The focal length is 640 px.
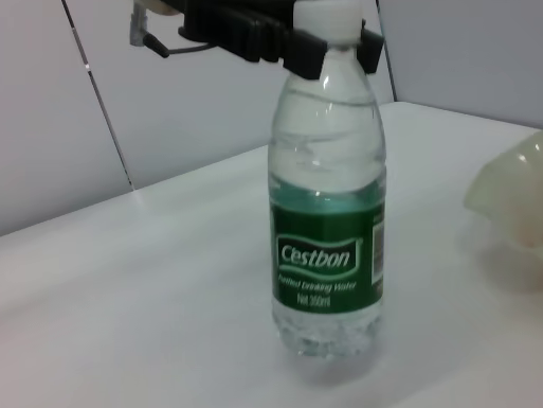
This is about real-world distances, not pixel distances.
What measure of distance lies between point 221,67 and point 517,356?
61.6 cm

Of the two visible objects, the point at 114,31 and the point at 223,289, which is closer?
the point at 223,289

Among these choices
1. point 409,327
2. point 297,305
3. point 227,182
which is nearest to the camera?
point 297,305

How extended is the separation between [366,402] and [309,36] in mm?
199

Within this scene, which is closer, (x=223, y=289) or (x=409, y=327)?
(x=409, y=327)

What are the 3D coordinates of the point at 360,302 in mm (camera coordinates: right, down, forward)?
(47, 52, 337)

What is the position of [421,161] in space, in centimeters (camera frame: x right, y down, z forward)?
(16.2, -4.6, 68.6)

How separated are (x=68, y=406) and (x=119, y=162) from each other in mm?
473

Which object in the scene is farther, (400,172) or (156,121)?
(156,121)

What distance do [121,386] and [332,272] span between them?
7.54 inches

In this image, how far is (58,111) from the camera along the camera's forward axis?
32.11 inches

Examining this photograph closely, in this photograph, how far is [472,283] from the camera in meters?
0.436

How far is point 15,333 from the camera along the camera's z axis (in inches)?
21.89

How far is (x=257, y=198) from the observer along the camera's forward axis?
715mm

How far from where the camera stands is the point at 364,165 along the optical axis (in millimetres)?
319

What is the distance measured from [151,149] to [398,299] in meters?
0.516

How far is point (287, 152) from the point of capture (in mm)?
323

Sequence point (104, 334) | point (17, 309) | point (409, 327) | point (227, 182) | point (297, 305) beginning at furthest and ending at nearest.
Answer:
point (227, 182) → point (17, 309) → point (104, 334) → point (409, 327) → point (297, 305)

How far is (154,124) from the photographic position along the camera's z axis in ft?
2.833

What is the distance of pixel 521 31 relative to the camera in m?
0.658

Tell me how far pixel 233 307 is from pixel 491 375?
21.1cm

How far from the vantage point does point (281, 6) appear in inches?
12.82

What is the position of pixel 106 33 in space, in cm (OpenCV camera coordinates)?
(-20.4, -21.1, 81.0)
